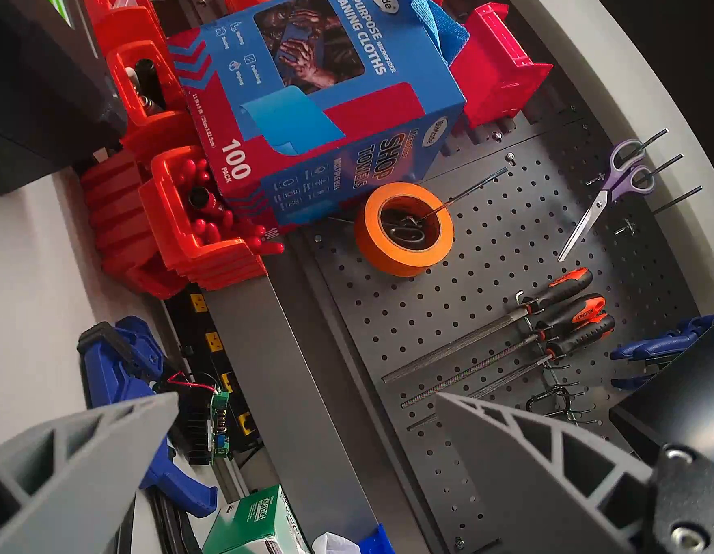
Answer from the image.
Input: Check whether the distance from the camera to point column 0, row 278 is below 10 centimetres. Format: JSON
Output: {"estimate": false}
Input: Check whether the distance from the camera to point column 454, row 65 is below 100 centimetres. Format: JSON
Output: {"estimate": true}
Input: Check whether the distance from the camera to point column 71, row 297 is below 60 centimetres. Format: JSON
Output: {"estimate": true}
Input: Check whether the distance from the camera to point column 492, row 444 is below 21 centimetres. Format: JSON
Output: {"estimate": true}
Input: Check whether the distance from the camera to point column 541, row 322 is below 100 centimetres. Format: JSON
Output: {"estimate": true}
